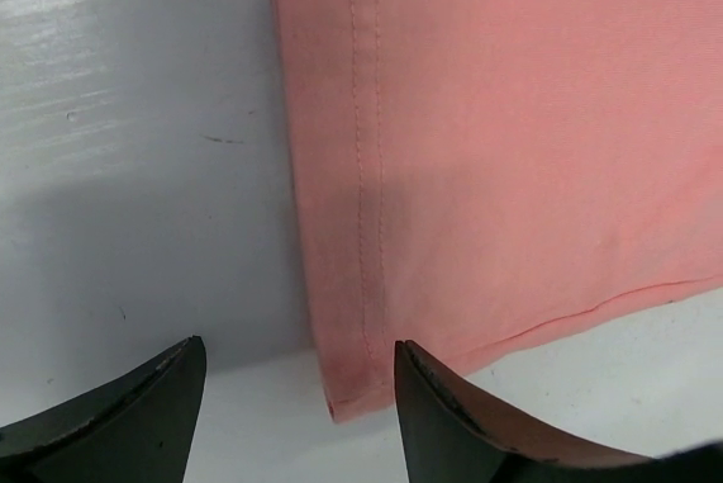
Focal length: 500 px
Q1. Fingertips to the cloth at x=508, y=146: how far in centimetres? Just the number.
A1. 8.7

